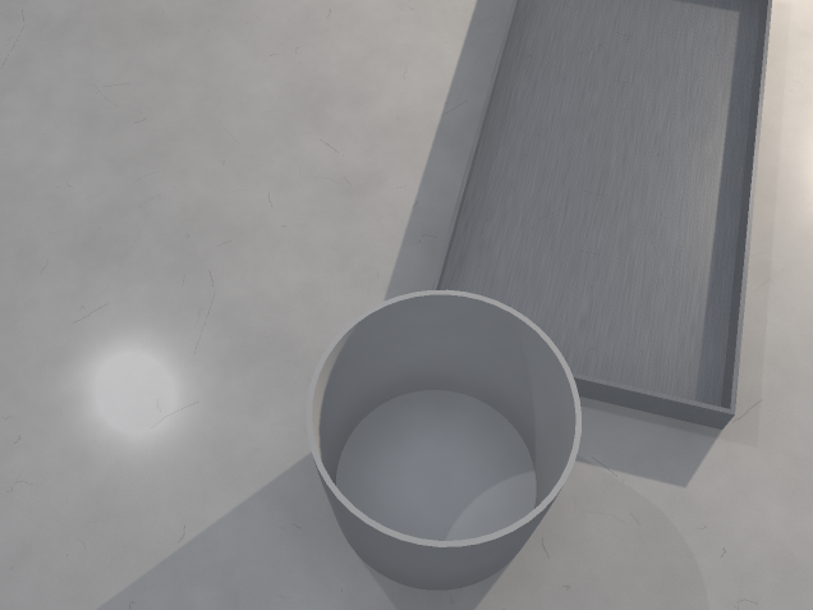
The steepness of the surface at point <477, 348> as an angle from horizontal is 88 deg.
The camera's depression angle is 61 deg.
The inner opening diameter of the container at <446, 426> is 0.114 m.
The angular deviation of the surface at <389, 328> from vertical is 2 deg.
